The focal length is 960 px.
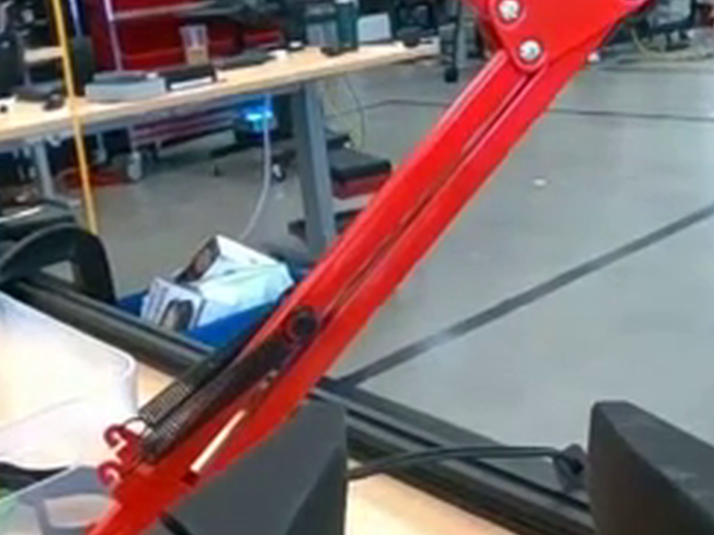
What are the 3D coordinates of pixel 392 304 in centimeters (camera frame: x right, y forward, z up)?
(11.7, 308.4, -11.9)

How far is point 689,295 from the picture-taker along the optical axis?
9.466ft

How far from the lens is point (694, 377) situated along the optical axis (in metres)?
2.361

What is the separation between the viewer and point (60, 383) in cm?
60.6

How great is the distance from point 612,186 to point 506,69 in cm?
397.0

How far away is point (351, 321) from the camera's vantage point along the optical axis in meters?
0.300

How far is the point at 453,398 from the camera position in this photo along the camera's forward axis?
94.57 inches

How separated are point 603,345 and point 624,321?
17.6 centimetres

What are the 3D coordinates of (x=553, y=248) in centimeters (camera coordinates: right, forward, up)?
(71.1, 340.3, 6.9)

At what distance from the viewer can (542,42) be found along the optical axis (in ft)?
0.947

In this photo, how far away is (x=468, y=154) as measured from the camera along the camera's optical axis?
11.67 inches

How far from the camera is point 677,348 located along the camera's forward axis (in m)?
2.537

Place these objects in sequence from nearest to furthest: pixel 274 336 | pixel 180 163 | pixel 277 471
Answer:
1. pixel 277 471
2. pixel 274 336
3. pixel 180 163

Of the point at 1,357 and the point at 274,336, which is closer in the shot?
the point at 274,336

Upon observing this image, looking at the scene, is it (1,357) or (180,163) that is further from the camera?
(180,163)

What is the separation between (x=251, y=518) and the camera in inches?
2.91

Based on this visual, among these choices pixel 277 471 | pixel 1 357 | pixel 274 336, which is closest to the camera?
pixel 277 471

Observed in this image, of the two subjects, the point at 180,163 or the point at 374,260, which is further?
the point at 180,163

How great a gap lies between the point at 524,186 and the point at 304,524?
427.1 centimetres

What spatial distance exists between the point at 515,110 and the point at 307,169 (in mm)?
3003

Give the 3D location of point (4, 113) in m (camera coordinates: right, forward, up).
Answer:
(-0.928, 2.506, 0.407)

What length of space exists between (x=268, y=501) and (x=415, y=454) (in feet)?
1.296

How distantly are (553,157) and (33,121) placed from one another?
2.960 m
